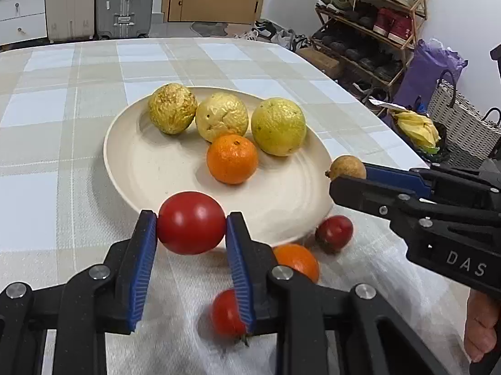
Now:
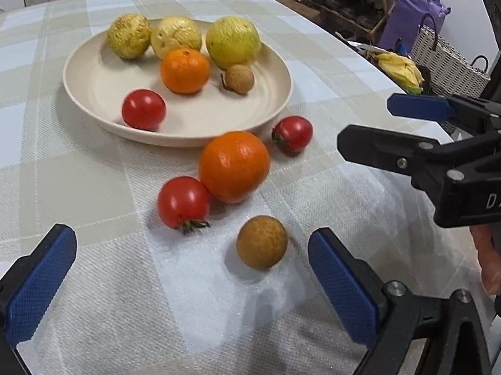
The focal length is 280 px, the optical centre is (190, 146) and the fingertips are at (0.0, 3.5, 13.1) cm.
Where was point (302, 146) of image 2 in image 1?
[342, 246]
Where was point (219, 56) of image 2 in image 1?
[265, 142]
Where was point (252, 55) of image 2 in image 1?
[298, 143]
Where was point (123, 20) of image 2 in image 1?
[167, 92]
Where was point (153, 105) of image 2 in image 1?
[209, 221]
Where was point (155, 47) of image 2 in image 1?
[199, 125]
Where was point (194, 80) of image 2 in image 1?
[243, 172]
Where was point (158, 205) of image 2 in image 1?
[212, 317]
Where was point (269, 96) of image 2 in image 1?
[312, 187]
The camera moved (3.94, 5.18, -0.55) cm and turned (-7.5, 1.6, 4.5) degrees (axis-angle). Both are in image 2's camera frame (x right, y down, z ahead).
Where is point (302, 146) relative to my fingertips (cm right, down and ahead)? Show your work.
In image 1: (342, 246)
Lens distortion: too large to triangulate
Depth by eye: about 23.7 cm
Right of the camera: about 10.0 cm
Down from the camera: about 0.0 cm
Offset = (right, down, depth) - fingertips = (10.0, 0.0, 23.7) - (0.0, 3.5, 13.1) = (10.0, -3.5, 10.6) cm
Is that point where the fingertips would close? no
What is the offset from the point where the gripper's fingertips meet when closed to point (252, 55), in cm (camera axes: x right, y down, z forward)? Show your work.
In image 1: (298, 143)
Lens distortion: too large to triangulate
Depth by eye: about 30.1 cm
Right of the camera: about 6.9 cm
Down from the camera: about -10.4 cm
Offset = (right, down, depth) - fingertips = (6.9, -10.4, 30.1) - (0.0, 3.5, 13.1) = (6.9, -13.9, 17.0) cm
Is that point where the fingertips would close? no
